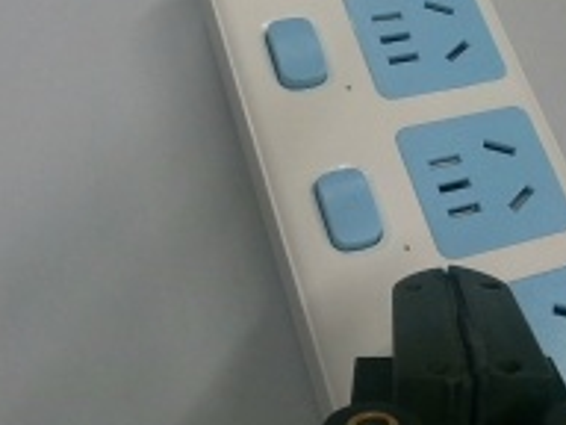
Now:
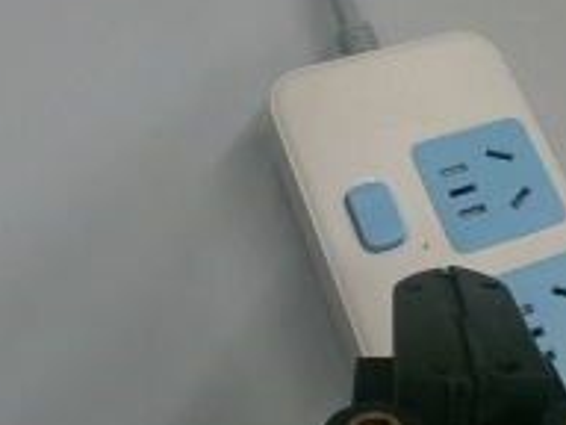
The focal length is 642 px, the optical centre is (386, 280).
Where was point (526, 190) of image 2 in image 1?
[463, 45]
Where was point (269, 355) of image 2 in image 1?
[176, 210]
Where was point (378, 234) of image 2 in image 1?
[298, 70]
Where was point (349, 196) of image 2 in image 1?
[269, 30]
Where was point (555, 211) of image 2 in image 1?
[494, 67]
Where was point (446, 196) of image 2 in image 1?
[377, 42]
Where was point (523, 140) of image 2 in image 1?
out of view
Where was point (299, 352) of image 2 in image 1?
[209, 210]
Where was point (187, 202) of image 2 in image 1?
[102, 49]
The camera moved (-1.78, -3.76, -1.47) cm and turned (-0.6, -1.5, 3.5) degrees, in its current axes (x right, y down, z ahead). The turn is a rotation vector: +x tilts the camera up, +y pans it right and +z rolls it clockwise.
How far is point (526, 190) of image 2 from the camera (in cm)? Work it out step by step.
Same point in image 1: (463, 45)
Lens distortion: small
With the camera's turn undone = (463, 45) rotated by (0.6, 1.5, -3.5) degrees = (466, 32)
Shift in y = 32 - 190 = -158 px
Pixels from centre = 32 - 280 = -248 px
Depth = (focal length * move down - pixels from centre * move ahead) / shift = (642 * (-3.76) - (-248) * (-1.47)) / (-158) = (-2413.92 - 364.56) / (-158) = -2778.48 / (-158) = 17.6 cm
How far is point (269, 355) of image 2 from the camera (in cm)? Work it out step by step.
Same point in image 1: (176, 210)
Lens distortion: small
With the camera's turn undone = (176, 210) rotated by (0.6, 1.5, -3.5) degrees = (190, 216)
Shift in y = 216 - 355 = -139 px
Pixels from centre = 216 - 280 = -64 px
Depth = (focal length * move down - pixels from centre * move ahead) / shift = (642 * (-3.76) - (-64) * (-1.47)) / (-139) = (-2413.92 - 94.08) / (-139) = -2508 / (-139) = 18.0 cm
